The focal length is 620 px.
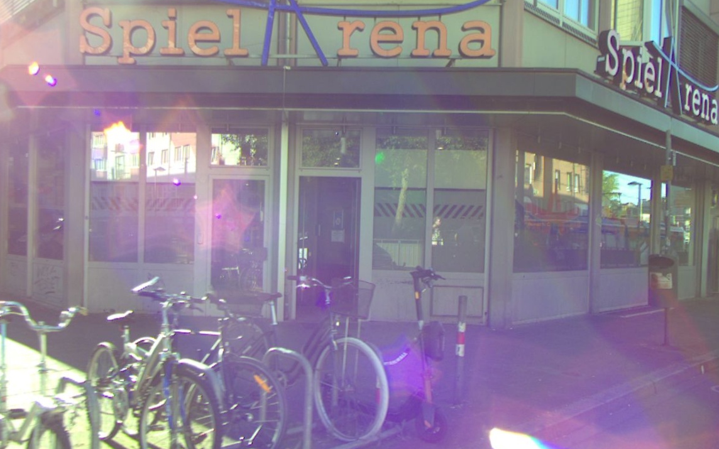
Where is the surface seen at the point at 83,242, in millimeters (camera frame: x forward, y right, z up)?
(9333, -4353, -257)

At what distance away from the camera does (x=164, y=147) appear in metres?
9.52

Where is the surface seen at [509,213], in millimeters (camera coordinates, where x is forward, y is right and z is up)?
(9880, 2201, 157)

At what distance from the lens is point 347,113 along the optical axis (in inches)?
369

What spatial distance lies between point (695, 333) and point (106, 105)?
30.5 ft

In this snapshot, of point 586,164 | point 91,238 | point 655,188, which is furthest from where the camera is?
point 655,188

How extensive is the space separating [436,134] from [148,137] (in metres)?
5.02

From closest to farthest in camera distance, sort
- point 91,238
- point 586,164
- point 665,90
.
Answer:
point 91,238, point 665,90, point 586,164

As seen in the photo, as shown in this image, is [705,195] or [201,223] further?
[705,195]

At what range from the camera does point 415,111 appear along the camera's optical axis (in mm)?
9052

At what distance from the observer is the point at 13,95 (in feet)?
28.1

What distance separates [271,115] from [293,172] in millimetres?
903

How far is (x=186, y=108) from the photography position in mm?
8734

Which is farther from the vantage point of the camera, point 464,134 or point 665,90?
point 665,90

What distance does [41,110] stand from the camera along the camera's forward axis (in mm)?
8857

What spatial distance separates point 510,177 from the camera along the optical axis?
9.89m

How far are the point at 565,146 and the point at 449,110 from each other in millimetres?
4100

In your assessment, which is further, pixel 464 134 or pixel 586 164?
pixel 586 164

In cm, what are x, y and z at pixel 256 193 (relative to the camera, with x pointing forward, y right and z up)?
(963, -161, 46)

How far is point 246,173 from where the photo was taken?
31.6ft

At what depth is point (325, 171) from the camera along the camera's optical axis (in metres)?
9.74

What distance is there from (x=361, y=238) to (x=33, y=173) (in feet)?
19.6

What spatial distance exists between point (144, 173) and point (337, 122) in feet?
10.2
